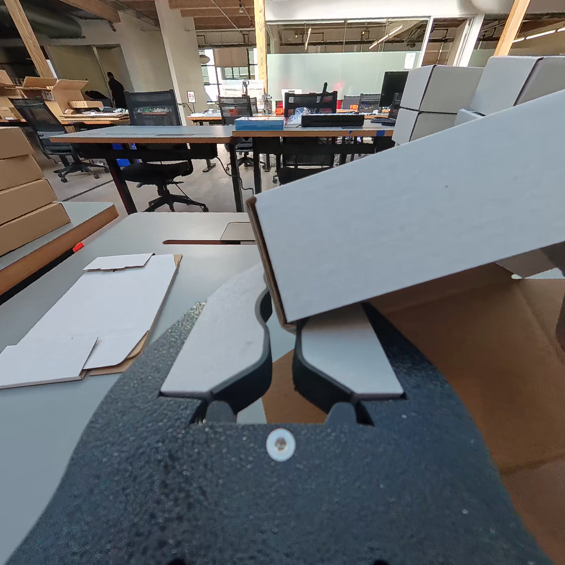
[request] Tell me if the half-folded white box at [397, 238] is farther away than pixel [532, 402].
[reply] No
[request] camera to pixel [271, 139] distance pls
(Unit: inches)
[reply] 60.8in
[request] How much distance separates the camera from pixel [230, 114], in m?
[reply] 3.322m
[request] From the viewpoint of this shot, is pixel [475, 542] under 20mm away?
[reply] No
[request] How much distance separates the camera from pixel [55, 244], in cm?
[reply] 45.1cm
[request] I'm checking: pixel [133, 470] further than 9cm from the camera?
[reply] No
